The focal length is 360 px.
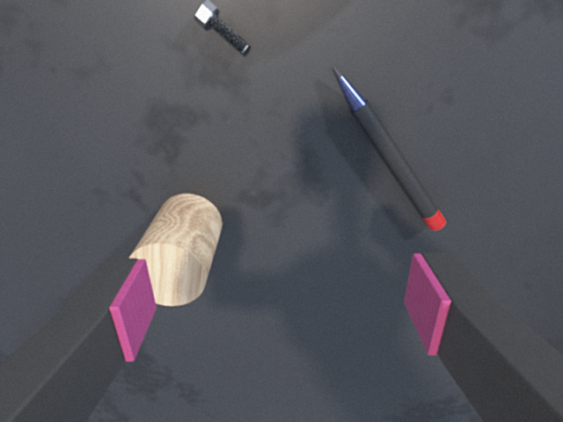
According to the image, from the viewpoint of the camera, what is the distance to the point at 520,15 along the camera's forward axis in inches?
6.50

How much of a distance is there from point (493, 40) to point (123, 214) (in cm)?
22.0

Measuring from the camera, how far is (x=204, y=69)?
177mm

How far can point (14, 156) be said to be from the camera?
0.658ft

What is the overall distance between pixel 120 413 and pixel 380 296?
10.02 inches

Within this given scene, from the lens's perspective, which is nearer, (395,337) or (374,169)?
(374,169)

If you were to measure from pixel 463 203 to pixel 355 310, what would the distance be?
4.07 inches

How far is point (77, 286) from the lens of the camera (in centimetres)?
24.7

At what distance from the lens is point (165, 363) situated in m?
0.28

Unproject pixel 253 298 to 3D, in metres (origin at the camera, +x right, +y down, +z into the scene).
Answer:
(-0.020, 0.062, 0.251)

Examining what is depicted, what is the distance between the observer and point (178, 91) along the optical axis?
0.18 metres

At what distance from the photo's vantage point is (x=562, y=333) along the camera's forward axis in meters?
0.27

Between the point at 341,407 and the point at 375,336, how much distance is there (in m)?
0.09

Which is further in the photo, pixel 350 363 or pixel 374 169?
pixel 350 363

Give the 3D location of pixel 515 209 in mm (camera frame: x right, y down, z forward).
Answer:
(141, -1, 215)

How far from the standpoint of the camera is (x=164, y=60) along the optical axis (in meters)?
0.18

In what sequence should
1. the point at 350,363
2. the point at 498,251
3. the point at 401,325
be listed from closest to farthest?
the point at 498,251 → the point at 401,325 → the point at 350,363
